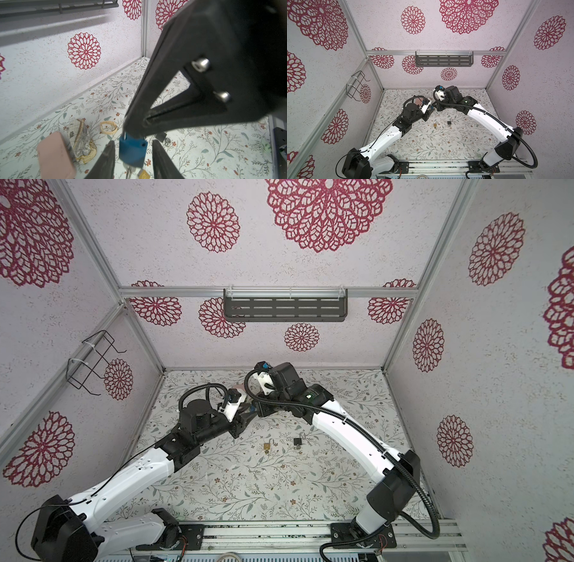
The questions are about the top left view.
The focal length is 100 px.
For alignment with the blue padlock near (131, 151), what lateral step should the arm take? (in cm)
Left 0.2 centimetres.
